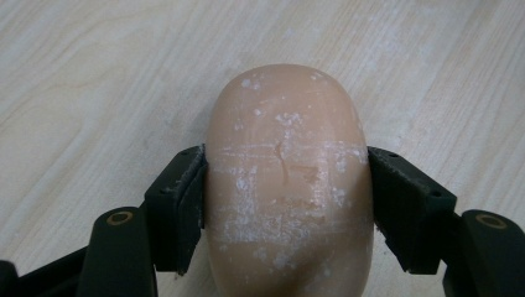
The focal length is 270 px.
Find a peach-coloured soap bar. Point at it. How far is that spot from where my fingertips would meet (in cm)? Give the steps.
Where the fingertips would meet: at (285, 166), depth: about 11.4 cm
Peach-coloured soap bar: at (289, 219), depth: about 7.0 cm
Forward = object depth - fingertip depth = 7.0 - 11.4 = -4.4 cm
Right of the fingertips: about -0.3 cm
Down from the fingertips: about 1.1 cm
Total distance = sqrt(forward^2 + right^2 + down^2) = sqrt((-4.4)^2 + (-0.3)^2 + 1.1^2) = 4.5 cm
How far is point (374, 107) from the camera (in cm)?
12.7
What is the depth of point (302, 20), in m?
0.13
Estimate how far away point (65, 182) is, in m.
0.12
